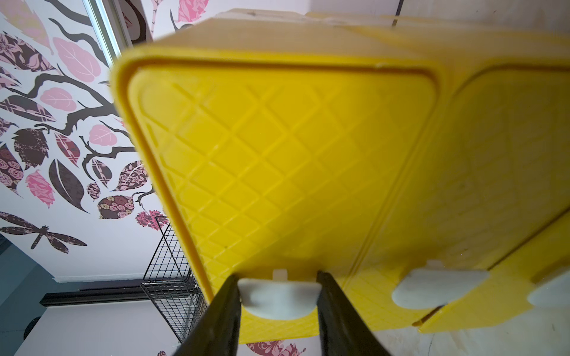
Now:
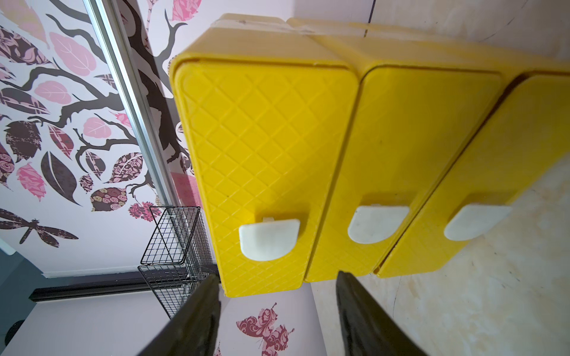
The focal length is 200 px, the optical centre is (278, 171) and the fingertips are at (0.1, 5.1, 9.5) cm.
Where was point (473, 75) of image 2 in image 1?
out of view
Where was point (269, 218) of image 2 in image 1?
[282, 271]
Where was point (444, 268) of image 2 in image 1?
[507, 324]
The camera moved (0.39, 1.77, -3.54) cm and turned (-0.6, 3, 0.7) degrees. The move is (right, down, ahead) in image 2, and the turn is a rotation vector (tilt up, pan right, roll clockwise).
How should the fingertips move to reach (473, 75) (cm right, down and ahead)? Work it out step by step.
Match in image 1: out of view, so can't triangulate
Depth by eye ≈ 8.7 cm
Right of the camera ≈ 8.5 cm
Down from the camera ≈ -3.9 cm
From the fingertips = (right, down, depth) − fingertips = (8.5, -3.9, 8.7) − (0.1, 5.1, 9.5) = (8.4, -9.0, -0.8) cm
Between the fingers? no
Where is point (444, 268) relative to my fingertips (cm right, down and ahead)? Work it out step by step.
Match in image 1: (507, 324)
Lens distortion: small
Corrected for the turn = (507, 324) rotated by (0.6, -3, -0.7) degrees = (484, 310)
Disparity in y = 310 − 268 = 42 px
Pixels from centre = 310 − 171 = 139 px
Depth = (focal length × move down − pixels from centre × move ahead) ÷ disparity = (200 × 1.77 − 139 × (-3.54)) ÷ 42 = (354 − (-492.06)) ÷ 42 = 846.06 ÷ 42 = 20.1 cm
Right of the camera ≈ 16.8 cm
Down from the camera ≈ 9.2 cm
From the fingertips = (right, down, depth) − fingertips = (16.8, 9.2, 20.1) − (0.1, 5.1, 9.5) = (16.7, 4.1, 10.6) cm
Between the fingers? no
